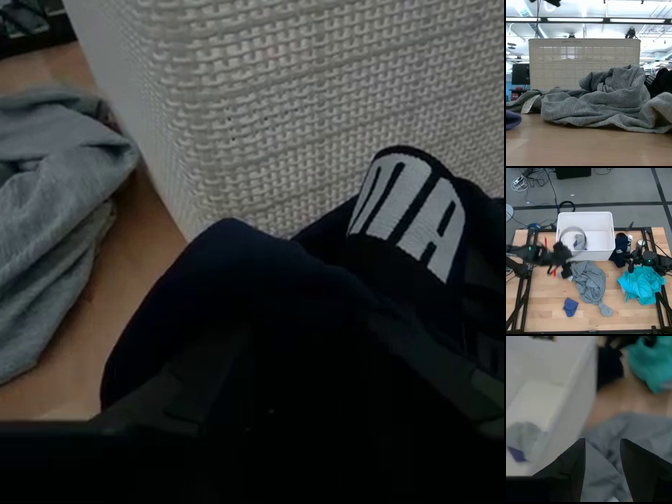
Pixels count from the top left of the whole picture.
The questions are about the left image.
Aligning the claw with the navy garment near (295,311) in the gripper frame takes 0 centimeters to the left and 1 centimeter up.
